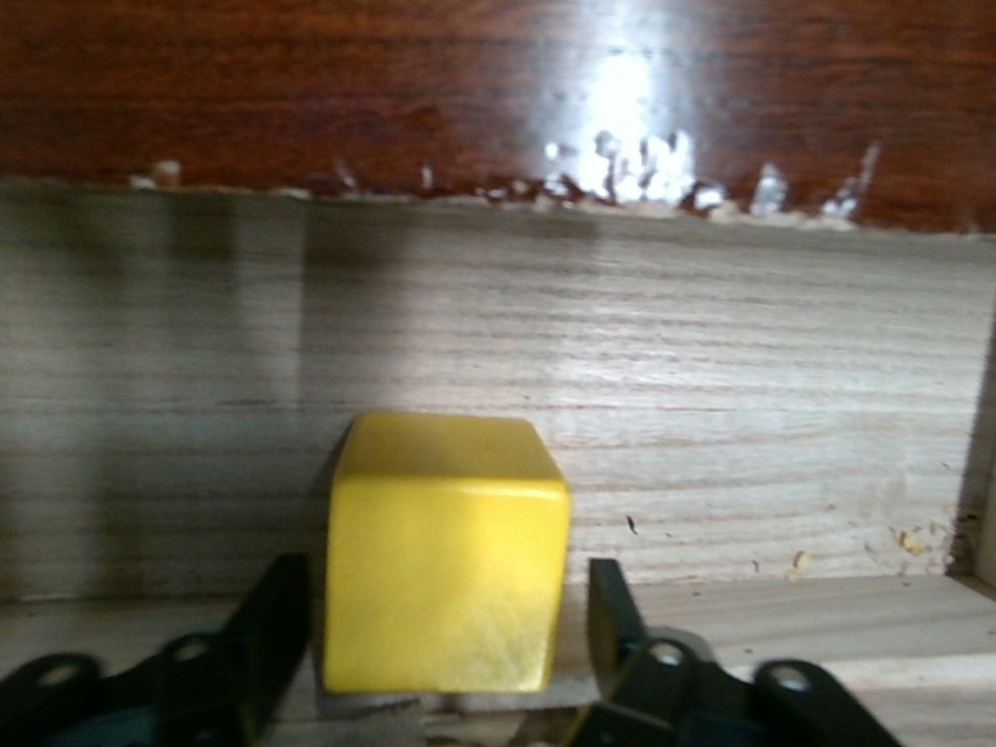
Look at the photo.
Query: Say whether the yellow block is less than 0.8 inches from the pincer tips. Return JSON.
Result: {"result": false}
